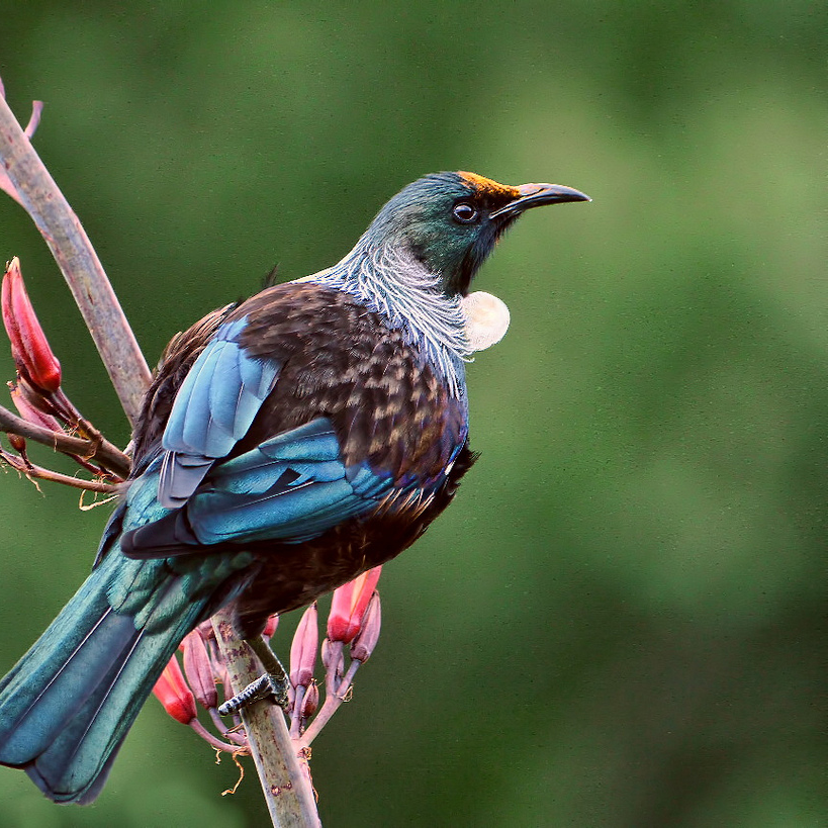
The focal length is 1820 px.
Prompt: Please tell me the depth of the tui bird as seen from the camera. Measure in cm. Just the number.
Response: 58.0

Prompt: Please tell me the depth of the spot at pixel [240, 594] as seen from the camera. Measure in cm. Just the number.
Response: 60.1

Prompt: Please tell me the depth of the spot at pixel [271, 382] as seen from the camera. Measure in cm. Just the number.
Response: 60.0

Prompt: Please tell me the depth of the spot at pixel [420, 243] as seen from the camera. Measure in cm. Just the number.
Response: 70.7

Prompt: Please tell me the depth of the spot at pixel [442, 438] as seen from the camera. Measure in cm. Just the number.
Response: 63.7

